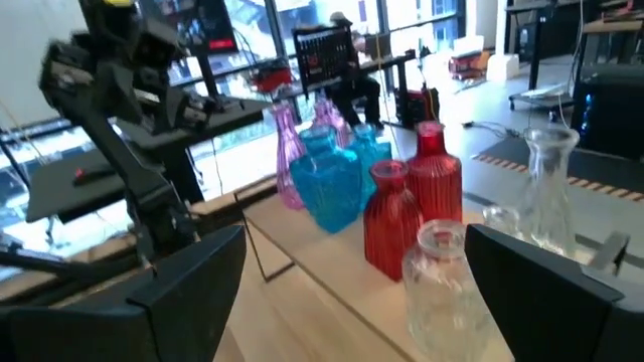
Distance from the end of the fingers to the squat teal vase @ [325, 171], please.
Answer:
26.2 cm
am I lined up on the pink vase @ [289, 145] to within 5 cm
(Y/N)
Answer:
N
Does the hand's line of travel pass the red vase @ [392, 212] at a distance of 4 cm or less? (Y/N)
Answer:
N
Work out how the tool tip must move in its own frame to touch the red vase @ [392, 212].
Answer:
right 4.8 cm; down 7.8 cm; forward 17.9 cm
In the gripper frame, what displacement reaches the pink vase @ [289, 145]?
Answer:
left 6.7 cm; down 5.8 cm; forward 35.0 cm
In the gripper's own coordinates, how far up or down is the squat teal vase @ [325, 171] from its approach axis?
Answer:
down 6.3 cm
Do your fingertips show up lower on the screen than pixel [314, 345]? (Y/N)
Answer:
N
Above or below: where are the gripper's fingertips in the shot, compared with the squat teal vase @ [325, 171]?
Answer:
below
